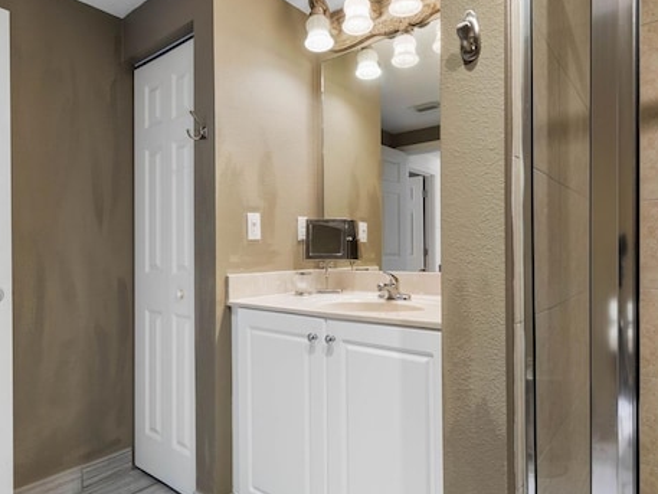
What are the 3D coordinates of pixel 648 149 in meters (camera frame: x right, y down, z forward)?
(1.14, -0.35, 1.60)

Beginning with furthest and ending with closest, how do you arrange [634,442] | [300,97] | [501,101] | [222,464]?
1. [300,97]
2. [222,464]
3. [634,442]
4. [501,101]

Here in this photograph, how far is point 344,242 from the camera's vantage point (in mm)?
2017

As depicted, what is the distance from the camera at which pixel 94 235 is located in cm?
203

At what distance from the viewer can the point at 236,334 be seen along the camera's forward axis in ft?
5.63

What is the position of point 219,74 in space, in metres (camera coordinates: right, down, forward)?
(-0.42, -0.66, 1.73)

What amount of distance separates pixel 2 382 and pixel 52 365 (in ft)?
0.76

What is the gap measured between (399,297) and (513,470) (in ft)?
3.15

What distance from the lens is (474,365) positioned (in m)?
0.89

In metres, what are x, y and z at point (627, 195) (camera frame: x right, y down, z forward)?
(0.66, -0.11, 0.98)

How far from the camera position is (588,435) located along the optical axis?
1.03m

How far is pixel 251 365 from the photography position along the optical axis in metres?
1.66

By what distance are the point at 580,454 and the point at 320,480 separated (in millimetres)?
789

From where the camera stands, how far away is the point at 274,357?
1.57 m

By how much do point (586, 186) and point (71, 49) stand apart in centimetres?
208

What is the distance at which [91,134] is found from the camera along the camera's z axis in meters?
2.02

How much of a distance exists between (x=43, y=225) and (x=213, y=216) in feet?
2.54

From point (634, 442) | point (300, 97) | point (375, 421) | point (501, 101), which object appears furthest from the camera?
point (300, 97)

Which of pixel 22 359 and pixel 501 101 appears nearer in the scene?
pixel 501 101

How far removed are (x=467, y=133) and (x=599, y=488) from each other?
880mm

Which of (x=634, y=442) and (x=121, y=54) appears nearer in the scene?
(x=634, y=442)

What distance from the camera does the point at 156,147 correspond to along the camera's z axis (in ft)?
6.74

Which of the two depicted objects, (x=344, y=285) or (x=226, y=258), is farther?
(x=344, y=285)
